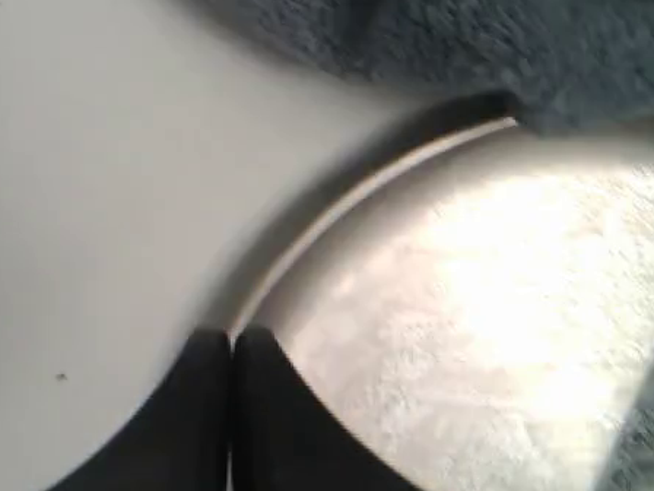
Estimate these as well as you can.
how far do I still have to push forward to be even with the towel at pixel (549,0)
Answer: approx. 6.5 cm
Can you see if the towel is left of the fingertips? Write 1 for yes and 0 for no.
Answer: 0
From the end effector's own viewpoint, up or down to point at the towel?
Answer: up
